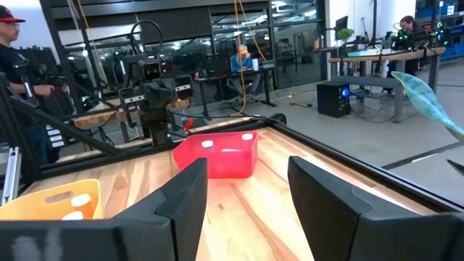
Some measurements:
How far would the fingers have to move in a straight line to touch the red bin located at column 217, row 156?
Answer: 0.398 metres.
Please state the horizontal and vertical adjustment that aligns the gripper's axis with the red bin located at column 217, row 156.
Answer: Left: 0.041 metres; down: 0.177 metres.
